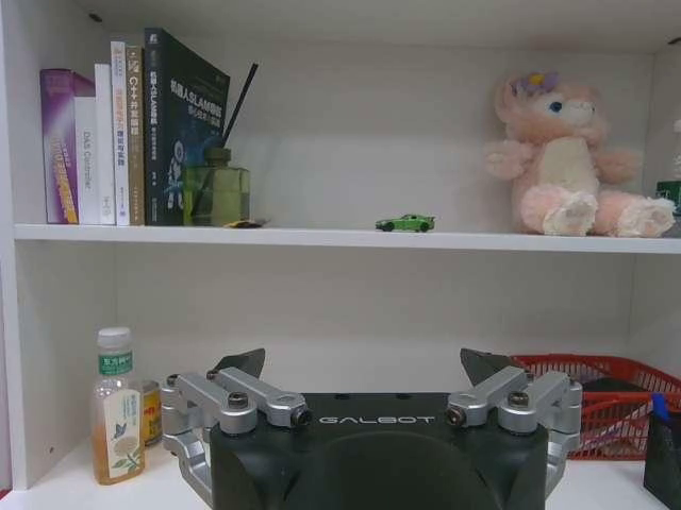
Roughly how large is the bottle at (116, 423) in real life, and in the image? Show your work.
Physical size ≈ 20.5 cm
Edges: (111, 328), (119, 480)
Size in the image = √((119 − 111)² + (480 − 328)²) = 152 px
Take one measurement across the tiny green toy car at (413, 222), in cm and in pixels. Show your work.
Physical size ≈ 7.8 cm
Edges: (377, 222), (433, 223)
Size in the image = √((433 − 377)² + (223 − 222)²) = 56 px
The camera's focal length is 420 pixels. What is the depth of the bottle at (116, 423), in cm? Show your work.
Distance = focal length × physical size ÷ size in the image = 420 × 20.5 ÷ 152 = 56.6 cm
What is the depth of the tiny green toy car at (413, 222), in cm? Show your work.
Distance = focal length × physical size ÷ size in the image = 420 × 7.8 ÷ 56 = 58.5 cm
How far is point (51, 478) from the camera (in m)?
0.567
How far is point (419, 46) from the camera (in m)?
0.727
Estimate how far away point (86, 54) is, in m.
0.647
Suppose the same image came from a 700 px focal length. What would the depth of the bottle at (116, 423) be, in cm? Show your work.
Distance = focal length × physical size ÷ size in the image = 700 × 20.5 ÷ 152 = 94.4 cm
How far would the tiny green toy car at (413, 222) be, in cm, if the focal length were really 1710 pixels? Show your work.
Distance = focal length × physical size ÷ size in the image = 1710 × 7.8 ÷ 56 = 238.2 cm
